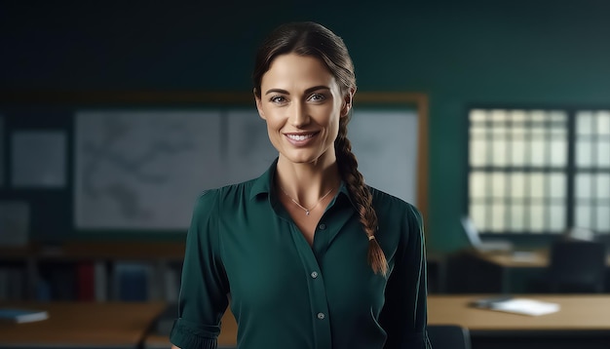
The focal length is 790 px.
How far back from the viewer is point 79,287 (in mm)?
6133

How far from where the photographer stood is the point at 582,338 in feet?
10.8

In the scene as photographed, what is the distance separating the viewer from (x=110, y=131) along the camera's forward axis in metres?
6.59

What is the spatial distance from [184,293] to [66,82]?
5512mm

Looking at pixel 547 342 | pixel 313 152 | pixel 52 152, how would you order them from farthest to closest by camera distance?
1. pixel 52 152
2. pixel 547 342
3. pixel 313 152

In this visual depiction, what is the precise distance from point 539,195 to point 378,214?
5827 millimetres

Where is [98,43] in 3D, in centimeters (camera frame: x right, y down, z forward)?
(-172, -109, 662)

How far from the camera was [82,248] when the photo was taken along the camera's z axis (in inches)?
256

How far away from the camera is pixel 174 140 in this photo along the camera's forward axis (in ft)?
21.7

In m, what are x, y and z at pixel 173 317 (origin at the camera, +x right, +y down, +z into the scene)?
(-0.53, 0.57, 3.20)

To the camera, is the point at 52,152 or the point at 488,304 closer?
the point at 488,304

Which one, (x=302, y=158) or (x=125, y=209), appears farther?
(x=125, y=209)

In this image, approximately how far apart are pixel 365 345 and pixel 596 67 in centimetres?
607

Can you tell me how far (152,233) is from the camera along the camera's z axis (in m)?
6.63

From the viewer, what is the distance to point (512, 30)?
6.80m

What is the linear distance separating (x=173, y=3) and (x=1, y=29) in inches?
56.7

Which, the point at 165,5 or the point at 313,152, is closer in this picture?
the point at 313,152

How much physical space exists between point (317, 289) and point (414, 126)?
212 inches

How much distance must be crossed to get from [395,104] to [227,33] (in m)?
1.53

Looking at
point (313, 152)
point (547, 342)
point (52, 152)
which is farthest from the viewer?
point (52, 152)

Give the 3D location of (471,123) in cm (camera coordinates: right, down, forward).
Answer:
(142, -44, 679)

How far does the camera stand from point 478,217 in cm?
693

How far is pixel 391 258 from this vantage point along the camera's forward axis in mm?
1460
